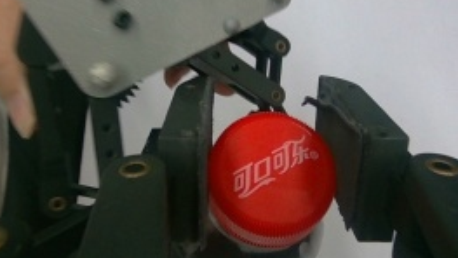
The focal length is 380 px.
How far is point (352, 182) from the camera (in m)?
0.08
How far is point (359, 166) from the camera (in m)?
0.08
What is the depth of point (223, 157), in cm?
8.6
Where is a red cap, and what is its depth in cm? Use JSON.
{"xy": [272, 178], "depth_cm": 8.4}
